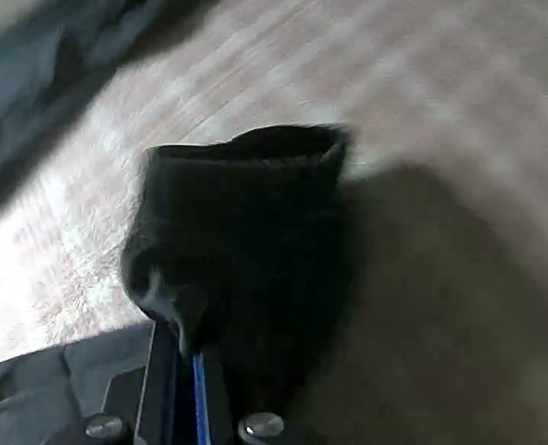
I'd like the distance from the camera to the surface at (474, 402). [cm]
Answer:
16.4 cm
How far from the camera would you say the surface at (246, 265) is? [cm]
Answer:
13.2 cm
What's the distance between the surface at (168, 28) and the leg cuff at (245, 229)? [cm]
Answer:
20.1 cm
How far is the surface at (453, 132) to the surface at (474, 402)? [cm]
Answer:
11.9 cm
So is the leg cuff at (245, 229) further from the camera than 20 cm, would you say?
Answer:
No
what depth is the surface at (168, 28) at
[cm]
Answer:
27.9 cm
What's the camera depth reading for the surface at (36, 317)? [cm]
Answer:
22.1 cm
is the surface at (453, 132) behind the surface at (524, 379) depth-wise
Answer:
Yes
